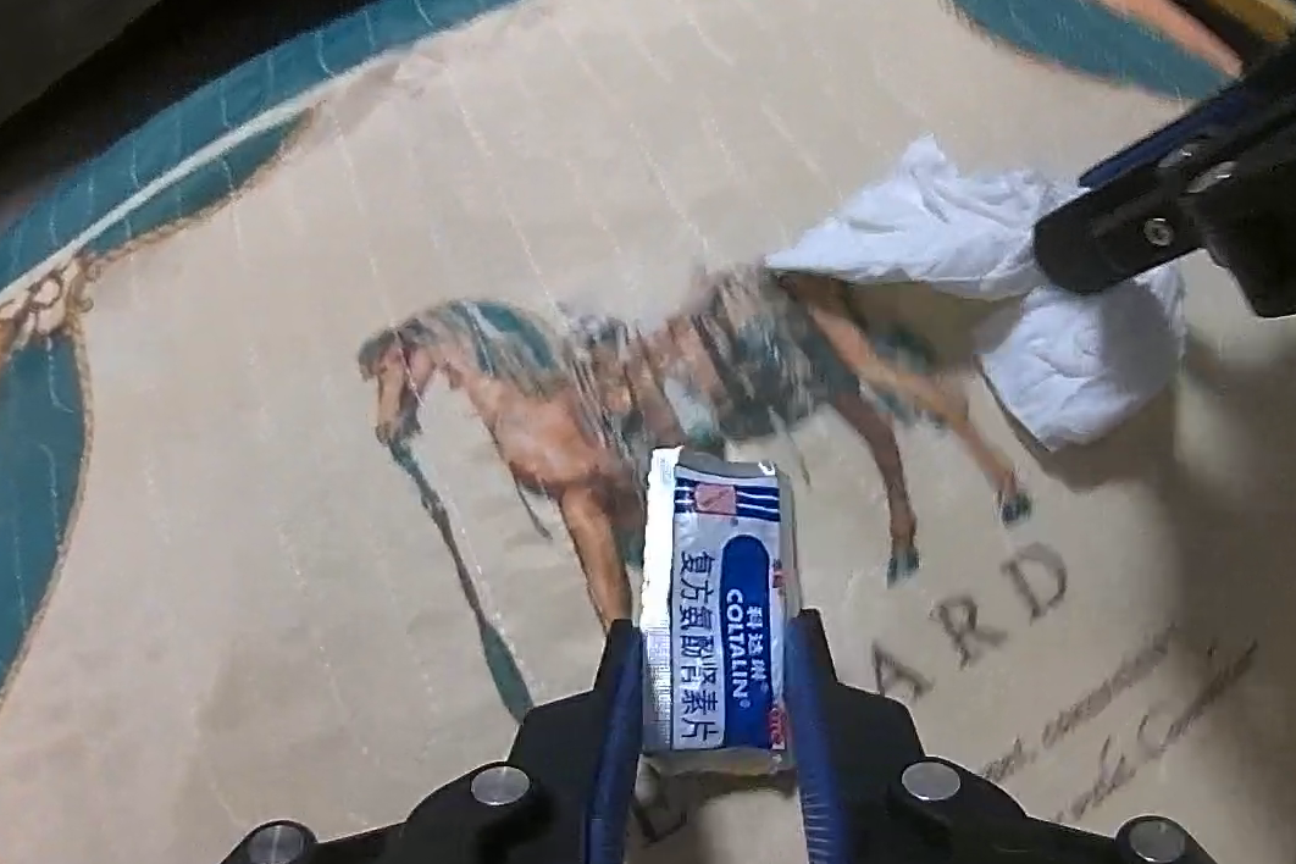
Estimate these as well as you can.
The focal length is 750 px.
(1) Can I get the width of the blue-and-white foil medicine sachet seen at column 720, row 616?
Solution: 27 mm
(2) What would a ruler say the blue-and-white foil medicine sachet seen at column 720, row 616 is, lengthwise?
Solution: 54 mm
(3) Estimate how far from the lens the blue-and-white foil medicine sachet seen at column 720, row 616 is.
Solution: 123 mm
